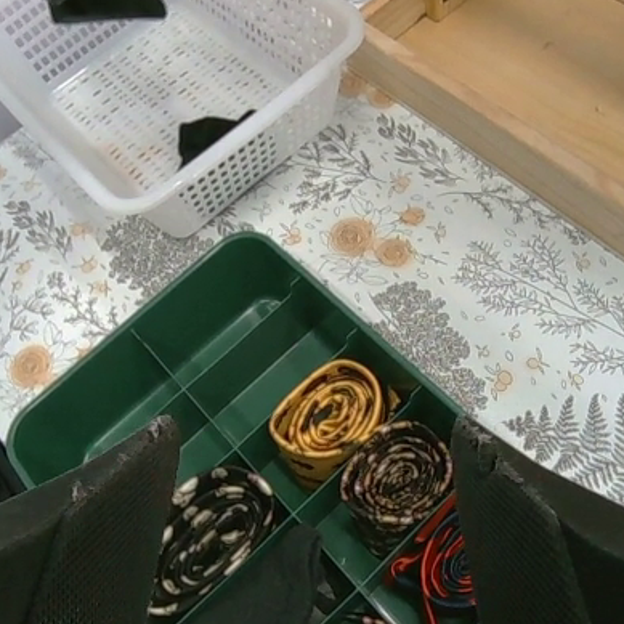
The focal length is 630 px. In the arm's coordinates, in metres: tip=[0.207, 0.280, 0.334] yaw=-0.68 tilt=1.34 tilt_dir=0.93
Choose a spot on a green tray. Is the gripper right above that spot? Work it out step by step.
Green tray: at (206, 321)
Spot straight below the gripper: (396, 573)
Error right in the picture ≈ -0.141 m
Error up in the picture ≈ 0.196 m
Picture right, in the arm's axes = (cos(yaw), sin(yaw)) = (cos(-0.68), sin(-0.68)) = (0.778, -0.629)
Picture up, in the arm's axes = (-sin(yaw), cos(yaw)) = (0.629, 0.778)
Move = error right × picture right + error up × picture up = -0.141 × (0.778, -0.629) + 0.196 × (0.629, 0.778) = (0.014, 0.241) m
Goal = tip + move = (0.207, 0.280) + (0.014, 0.241) = (0.221, 0.521) m
Length of the move = √(0.014² + 0.241²) = 0.241 m
Lined up (within 0.02 m)? 0.241 ≥ 0.02, so no
